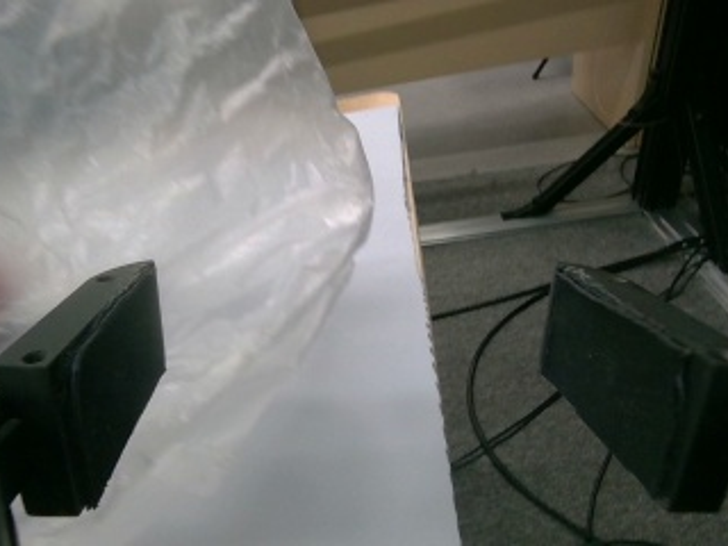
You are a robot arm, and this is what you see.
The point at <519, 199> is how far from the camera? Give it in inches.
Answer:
about 61 inches
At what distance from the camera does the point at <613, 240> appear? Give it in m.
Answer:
about 1.33 metres
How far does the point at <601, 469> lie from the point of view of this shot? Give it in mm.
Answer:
about 894 millimetres
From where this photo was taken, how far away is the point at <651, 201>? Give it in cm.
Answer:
about 133 centimetres
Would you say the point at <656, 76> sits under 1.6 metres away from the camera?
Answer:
yes
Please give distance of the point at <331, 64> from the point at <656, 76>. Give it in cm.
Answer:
about 88 centimetres
